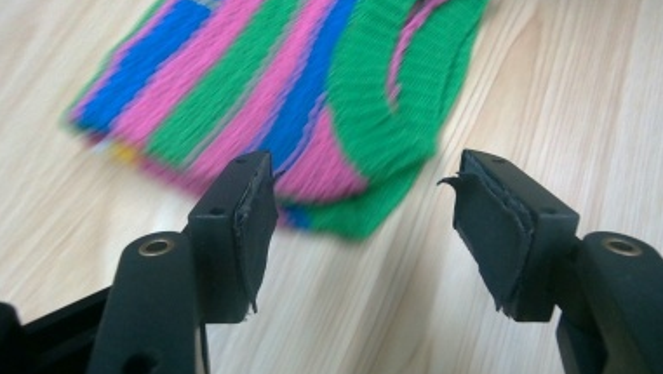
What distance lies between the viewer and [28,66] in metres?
0.19

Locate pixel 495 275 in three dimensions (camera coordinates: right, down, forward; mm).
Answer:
(36, 20, 83)

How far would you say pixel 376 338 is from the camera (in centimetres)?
12.4

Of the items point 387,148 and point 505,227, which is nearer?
point 505,227

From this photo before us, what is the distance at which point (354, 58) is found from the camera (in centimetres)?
15.2

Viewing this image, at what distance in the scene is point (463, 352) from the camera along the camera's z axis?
0.12 m

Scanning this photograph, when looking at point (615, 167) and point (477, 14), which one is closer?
point (615, 167)

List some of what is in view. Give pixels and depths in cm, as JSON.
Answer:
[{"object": "striped knit", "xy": [258, 80], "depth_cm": 14.9}]

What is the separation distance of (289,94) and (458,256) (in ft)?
0.28

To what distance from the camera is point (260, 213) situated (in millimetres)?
91

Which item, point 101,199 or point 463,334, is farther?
point 101,199

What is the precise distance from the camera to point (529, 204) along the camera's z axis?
7.2 centimetres

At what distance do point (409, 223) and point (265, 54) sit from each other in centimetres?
8.9

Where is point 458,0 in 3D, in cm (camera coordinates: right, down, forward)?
(5.6, -8.2, 16.4)

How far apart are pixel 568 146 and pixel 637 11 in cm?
7.8

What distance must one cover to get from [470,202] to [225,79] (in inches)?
4.18

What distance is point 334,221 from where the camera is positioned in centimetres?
13.5

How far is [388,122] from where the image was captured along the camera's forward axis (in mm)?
142
